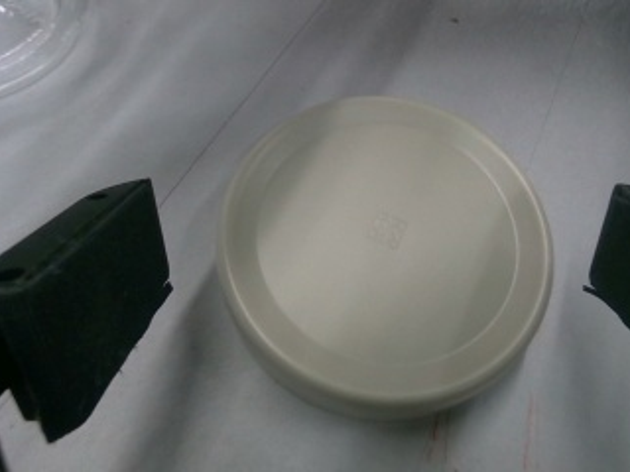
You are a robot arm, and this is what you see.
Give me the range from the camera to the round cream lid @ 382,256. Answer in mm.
approximately 103 millimetres
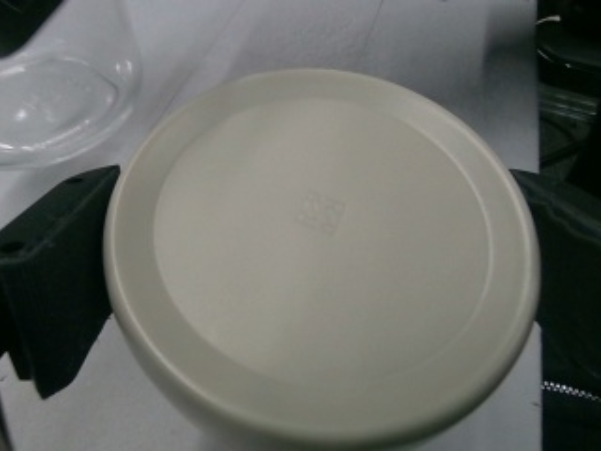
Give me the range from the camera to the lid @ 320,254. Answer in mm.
approximately 73 millimetres
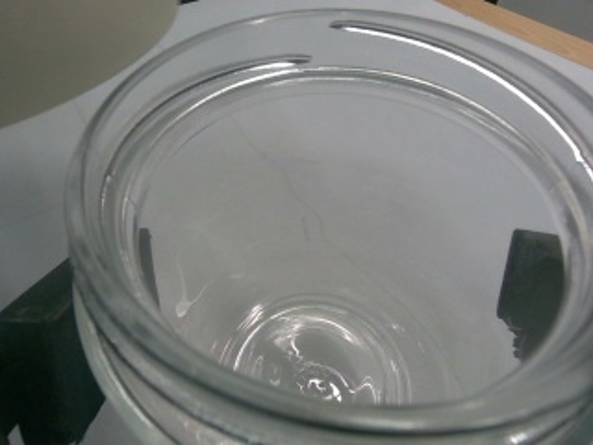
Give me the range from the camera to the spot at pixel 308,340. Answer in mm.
approximately 173 millimetres
